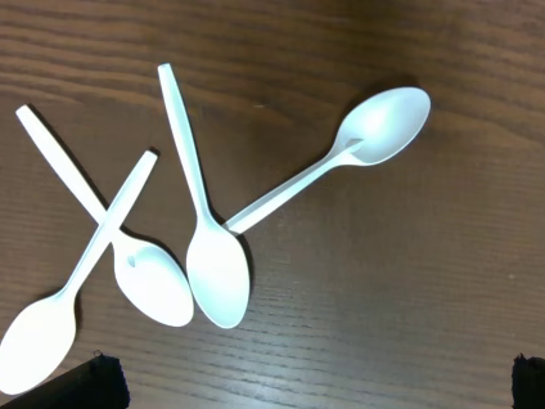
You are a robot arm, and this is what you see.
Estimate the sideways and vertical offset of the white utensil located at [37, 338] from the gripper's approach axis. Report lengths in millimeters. 171 left; 99 down
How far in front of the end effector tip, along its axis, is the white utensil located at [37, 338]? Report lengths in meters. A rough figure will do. 0.13
